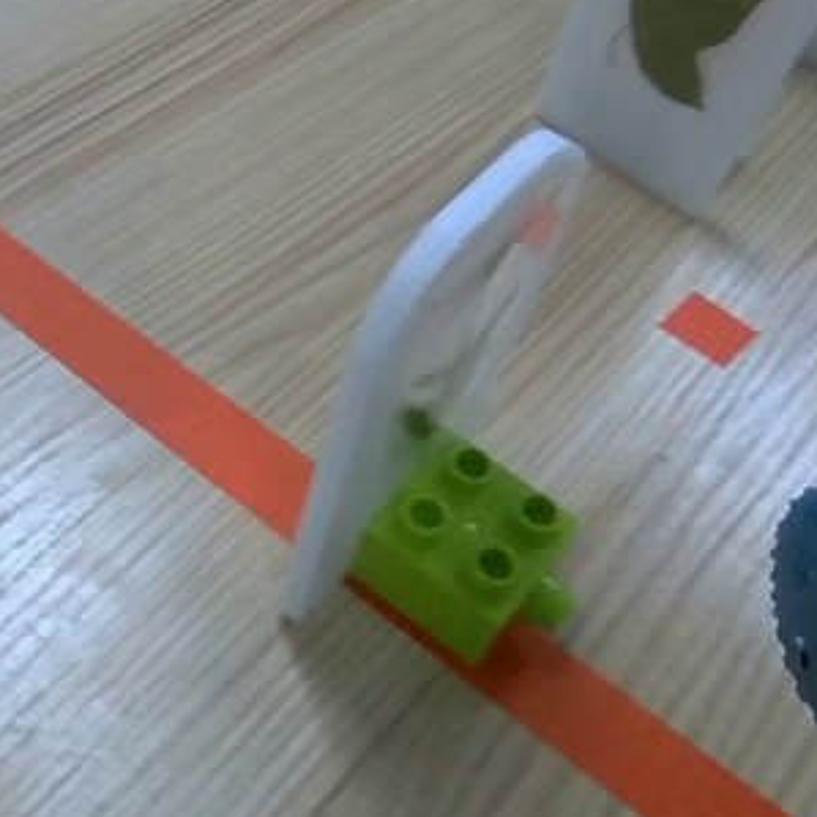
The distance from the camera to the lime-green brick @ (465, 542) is 20.6cm.
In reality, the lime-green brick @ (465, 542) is 4.1cm wide.
